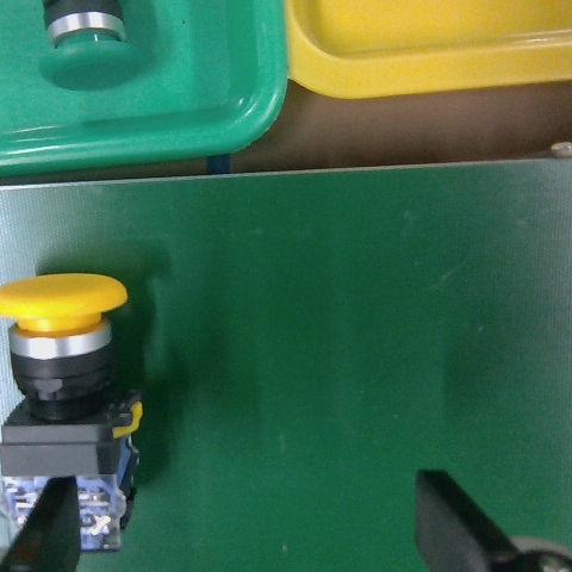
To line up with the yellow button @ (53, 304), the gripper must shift left.
